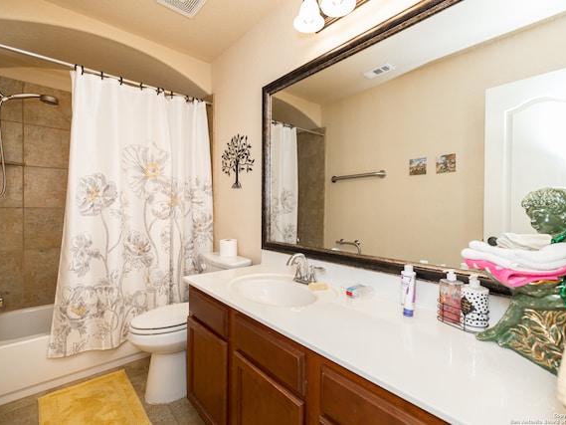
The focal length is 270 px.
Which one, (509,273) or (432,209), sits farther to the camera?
(432,209)

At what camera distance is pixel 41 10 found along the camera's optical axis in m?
1.63

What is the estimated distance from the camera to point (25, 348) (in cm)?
161

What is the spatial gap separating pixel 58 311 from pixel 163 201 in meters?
0.95

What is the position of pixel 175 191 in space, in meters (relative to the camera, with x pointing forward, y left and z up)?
(2.09, 0.86, 0.17)

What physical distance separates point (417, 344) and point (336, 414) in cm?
29

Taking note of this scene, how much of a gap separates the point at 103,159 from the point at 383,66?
1.80 meters

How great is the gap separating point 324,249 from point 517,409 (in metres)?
0.96

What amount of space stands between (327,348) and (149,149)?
1860 millimetres

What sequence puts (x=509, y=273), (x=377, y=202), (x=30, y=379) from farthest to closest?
(x=30, y=379)
(x=377, y=202)
(x=509, y=273)

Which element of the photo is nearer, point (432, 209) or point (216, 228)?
point (432, 209)

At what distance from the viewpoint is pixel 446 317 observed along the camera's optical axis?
2.97 feet

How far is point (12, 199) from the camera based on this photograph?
2128mm

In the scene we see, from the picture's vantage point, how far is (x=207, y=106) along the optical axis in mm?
2540

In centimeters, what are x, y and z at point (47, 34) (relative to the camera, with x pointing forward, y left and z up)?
(175, 159, 120)

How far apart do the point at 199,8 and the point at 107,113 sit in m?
0.93

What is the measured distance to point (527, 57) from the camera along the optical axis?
85 cm

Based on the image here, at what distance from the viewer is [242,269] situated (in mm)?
1680

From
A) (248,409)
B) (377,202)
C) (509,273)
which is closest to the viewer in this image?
(509,273)

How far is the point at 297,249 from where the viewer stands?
1.59 m

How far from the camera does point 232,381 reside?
3.74 ft

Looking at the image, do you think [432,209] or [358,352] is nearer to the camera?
[358,352]

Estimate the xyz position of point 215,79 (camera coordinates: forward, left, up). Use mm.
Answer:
(2361, 608, 1192)
